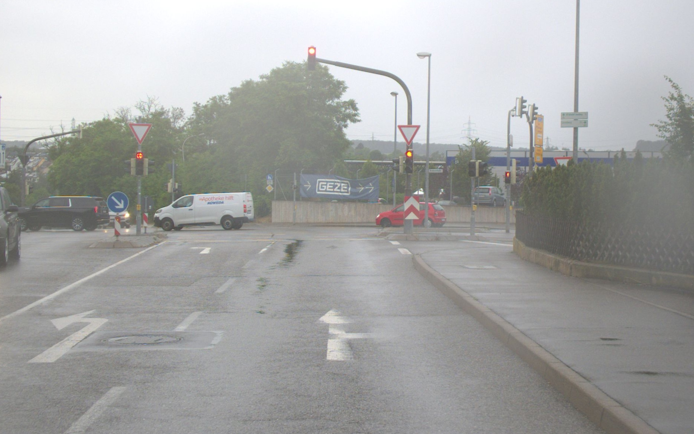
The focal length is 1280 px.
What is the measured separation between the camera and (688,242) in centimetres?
1744

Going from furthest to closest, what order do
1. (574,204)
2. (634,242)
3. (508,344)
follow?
(574,204), (634,242), (508,344)

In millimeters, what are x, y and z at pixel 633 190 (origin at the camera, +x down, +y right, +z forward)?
(-397, 4265, 19024)

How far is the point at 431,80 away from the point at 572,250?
857 inches

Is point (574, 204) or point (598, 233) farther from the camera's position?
point (574, 204)

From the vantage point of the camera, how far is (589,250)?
1932 centimetres

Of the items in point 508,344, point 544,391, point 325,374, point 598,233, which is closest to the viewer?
point 544,391

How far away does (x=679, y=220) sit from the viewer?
17929mm

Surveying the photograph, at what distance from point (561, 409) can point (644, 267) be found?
9.93 meters

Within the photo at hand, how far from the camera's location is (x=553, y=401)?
9.26m

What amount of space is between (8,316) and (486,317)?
570 cm

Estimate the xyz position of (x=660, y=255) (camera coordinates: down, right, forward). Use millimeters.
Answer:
(538, 4410, 17988)

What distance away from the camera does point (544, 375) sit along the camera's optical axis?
10328mm

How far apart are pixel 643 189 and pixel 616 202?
0.66m

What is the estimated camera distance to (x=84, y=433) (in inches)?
309

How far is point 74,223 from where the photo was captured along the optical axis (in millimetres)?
35378

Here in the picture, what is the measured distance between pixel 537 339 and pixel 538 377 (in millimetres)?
1502

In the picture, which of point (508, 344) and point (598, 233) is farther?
point (598, 233)

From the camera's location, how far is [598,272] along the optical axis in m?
19.0

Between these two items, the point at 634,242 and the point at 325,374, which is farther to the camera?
the point at 634,242

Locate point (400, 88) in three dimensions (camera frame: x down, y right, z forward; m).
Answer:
(-4.17, 1.74, 41.64)

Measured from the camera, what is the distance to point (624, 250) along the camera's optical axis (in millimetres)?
18977

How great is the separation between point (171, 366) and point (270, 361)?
0.96 metres
